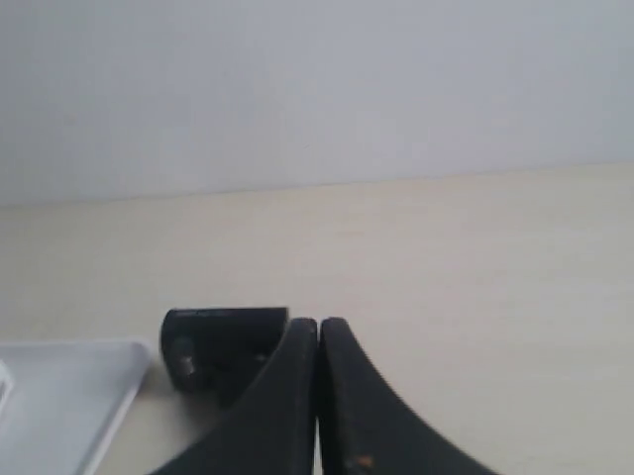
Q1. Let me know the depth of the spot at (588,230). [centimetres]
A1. approximately 52.3 centimetres

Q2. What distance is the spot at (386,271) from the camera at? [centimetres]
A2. approximately 49.8 centimetres

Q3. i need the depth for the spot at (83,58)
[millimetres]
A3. approximately 622 millimetres

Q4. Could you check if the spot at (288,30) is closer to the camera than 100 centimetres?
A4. yes

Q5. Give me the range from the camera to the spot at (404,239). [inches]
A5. approximately 21.5 inches

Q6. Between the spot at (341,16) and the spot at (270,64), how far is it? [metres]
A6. approximately 0.102 metres

